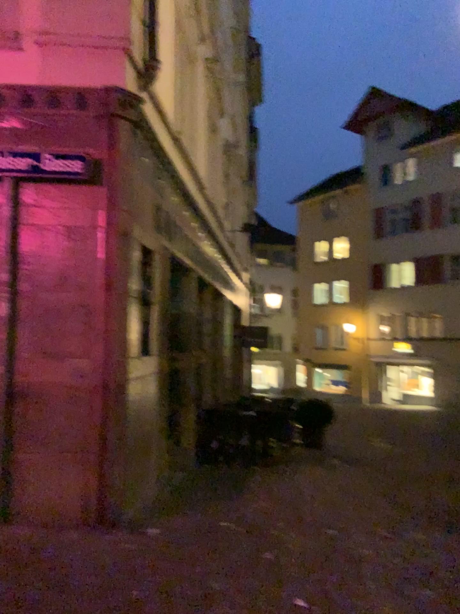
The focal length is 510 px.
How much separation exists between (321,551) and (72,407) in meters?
2.12

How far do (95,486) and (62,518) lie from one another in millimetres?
314

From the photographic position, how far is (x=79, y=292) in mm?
4027

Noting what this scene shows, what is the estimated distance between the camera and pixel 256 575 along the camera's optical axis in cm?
301

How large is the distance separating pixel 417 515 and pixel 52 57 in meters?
4.77

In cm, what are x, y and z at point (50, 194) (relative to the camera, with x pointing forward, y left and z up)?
(400, 140, 83)

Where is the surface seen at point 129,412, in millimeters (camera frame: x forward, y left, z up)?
(4023, 787, -885)

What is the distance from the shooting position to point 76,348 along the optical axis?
13.1 feet

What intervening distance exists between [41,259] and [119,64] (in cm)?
177

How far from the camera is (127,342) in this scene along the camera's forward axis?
4.04 meters

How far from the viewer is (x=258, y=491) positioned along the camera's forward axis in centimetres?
461

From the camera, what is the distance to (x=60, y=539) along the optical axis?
3482mm

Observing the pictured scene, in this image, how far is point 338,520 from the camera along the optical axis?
13.3 feet

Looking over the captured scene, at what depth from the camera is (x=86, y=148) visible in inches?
161

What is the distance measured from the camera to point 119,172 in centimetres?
417

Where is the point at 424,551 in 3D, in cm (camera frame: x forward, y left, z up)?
(362, -139, -178)

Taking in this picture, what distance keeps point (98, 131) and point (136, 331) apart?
5.38ft

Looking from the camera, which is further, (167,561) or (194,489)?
(194,489)

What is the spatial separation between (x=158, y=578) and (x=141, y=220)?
2634 millimetres
